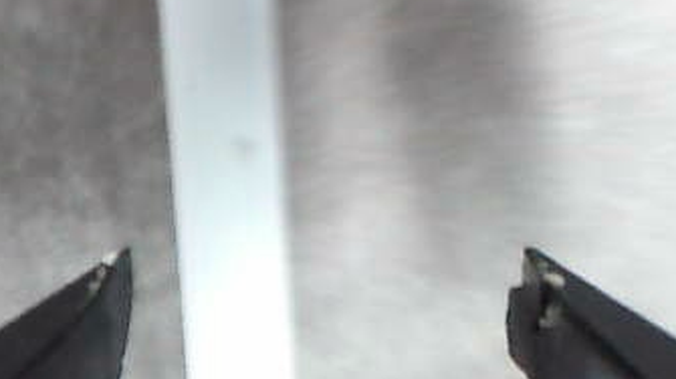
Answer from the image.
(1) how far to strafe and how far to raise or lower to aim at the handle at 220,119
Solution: 17 millimeters to the left, 15 millimeters up
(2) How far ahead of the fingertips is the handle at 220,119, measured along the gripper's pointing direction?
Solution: ~27 millimeters
